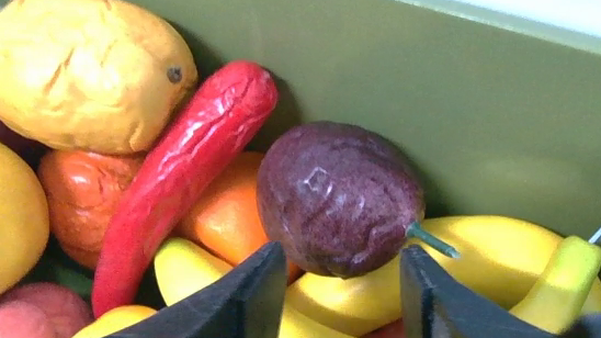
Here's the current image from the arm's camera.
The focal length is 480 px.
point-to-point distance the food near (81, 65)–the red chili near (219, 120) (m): 0.046
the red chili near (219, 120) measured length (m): 0.112
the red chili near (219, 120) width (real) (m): 0.024
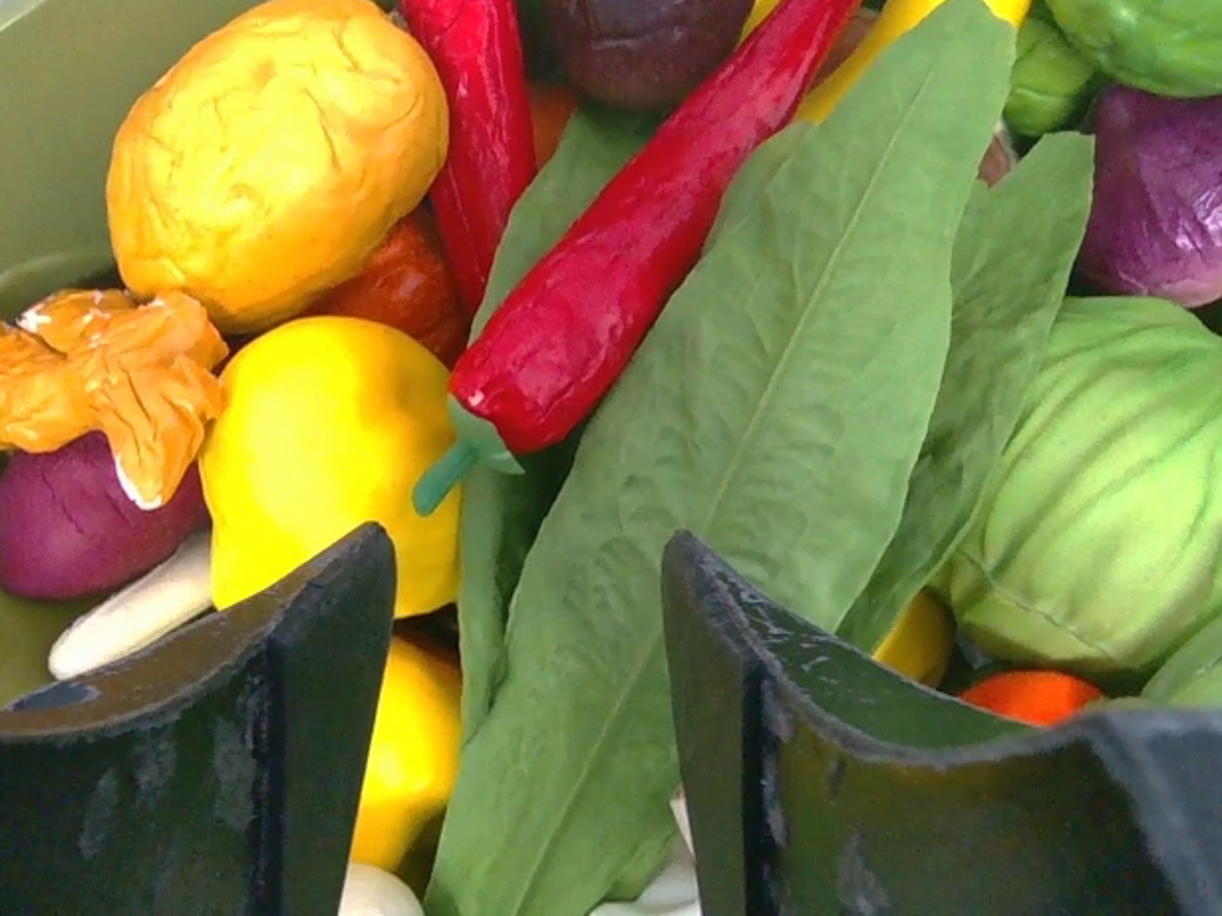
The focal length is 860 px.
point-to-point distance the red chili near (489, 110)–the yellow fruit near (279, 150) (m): 0.055
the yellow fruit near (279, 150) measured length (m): 0.083
